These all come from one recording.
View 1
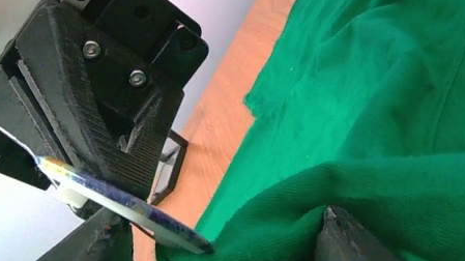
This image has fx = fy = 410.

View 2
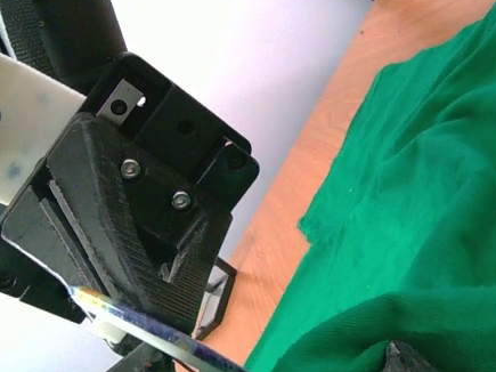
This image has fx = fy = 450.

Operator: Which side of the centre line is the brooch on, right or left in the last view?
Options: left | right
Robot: left
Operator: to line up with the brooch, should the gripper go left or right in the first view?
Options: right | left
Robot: left
